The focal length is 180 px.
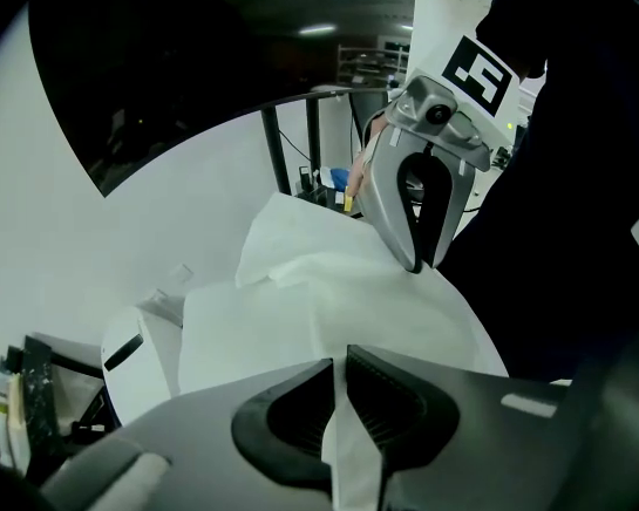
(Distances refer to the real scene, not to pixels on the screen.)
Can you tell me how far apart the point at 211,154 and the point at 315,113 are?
45.7 centimetres

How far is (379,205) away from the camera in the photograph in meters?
0.12

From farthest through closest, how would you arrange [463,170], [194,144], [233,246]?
[233,246] → [194,144] → [463,170]

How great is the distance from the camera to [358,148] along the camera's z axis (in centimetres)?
110.0

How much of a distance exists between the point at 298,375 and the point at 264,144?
3.185 ft

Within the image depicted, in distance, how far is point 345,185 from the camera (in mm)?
720

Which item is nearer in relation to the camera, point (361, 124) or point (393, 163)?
point (393, 163)

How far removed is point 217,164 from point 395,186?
836 millimetres

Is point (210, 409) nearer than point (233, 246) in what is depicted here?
Yes

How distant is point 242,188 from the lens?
0.84 m

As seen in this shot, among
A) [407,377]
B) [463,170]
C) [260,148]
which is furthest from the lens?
[260,148]

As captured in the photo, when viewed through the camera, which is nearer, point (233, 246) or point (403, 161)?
point (403, 161)

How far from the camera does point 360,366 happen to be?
8.1cm

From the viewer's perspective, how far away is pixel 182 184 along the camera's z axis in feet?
2.02

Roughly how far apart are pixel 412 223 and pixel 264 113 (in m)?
0.61

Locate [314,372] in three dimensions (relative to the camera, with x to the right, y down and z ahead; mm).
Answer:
(-3, 58, 78)

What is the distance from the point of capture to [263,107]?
0.33 metres

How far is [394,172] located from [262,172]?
0.92 metres

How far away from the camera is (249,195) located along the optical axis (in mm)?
889

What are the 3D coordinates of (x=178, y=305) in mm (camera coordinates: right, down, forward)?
(-800, 270, 850)

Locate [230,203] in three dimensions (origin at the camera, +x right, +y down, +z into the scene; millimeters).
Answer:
(-447, -261, 834)

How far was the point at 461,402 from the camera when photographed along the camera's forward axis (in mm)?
37
